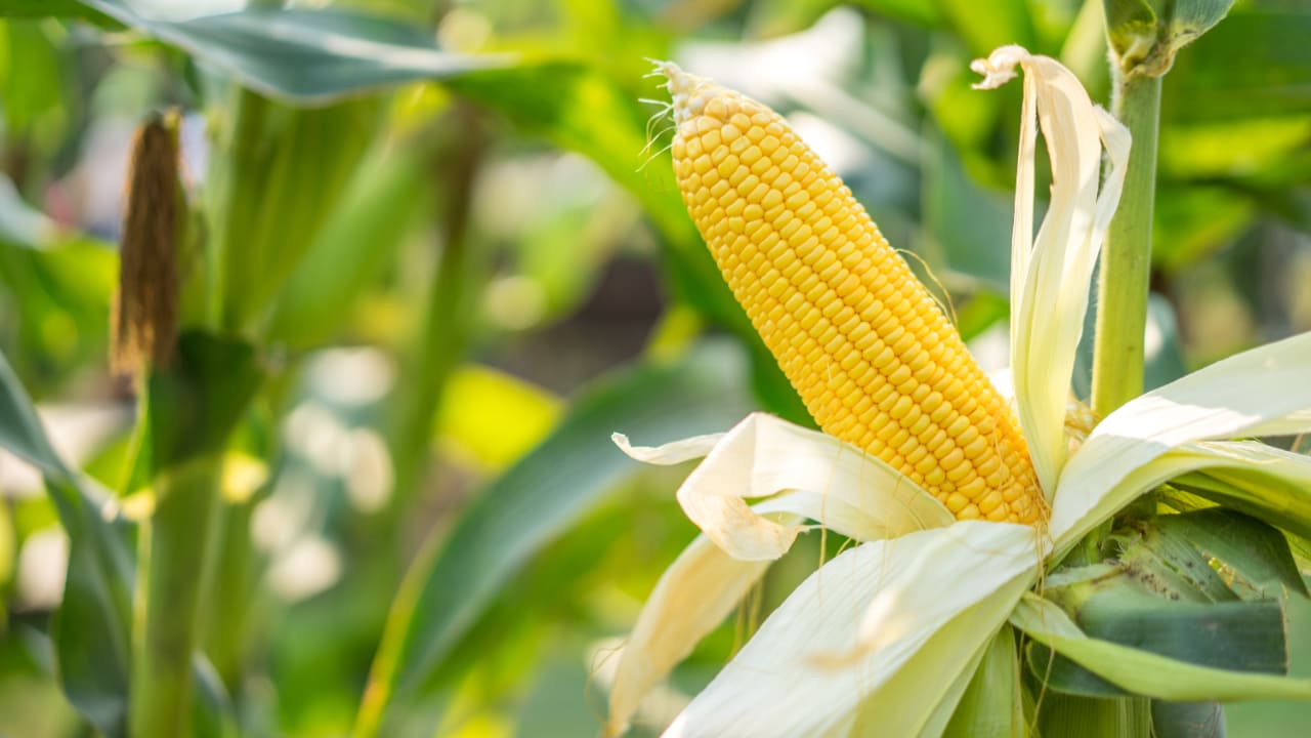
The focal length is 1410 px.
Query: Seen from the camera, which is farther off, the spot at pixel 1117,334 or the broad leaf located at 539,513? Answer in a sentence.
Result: The broad leaf located at 539,513 is farther.
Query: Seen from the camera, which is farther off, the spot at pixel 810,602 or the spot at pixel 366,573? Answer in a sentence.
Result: The spot at pixel 366,573 is farther.
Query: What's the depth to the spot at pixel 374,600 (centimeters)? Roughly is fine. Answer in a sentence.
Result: I'd say 93 centimeters.
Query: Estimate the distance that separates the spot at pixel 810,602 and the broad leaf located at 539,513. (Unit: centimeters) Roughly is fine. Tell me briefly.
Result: ~30 centimeters
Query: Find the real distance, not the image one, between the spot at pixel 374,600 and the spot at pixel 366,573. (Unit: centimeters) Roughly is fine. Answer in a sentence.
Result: I'd say 2 centimeters.
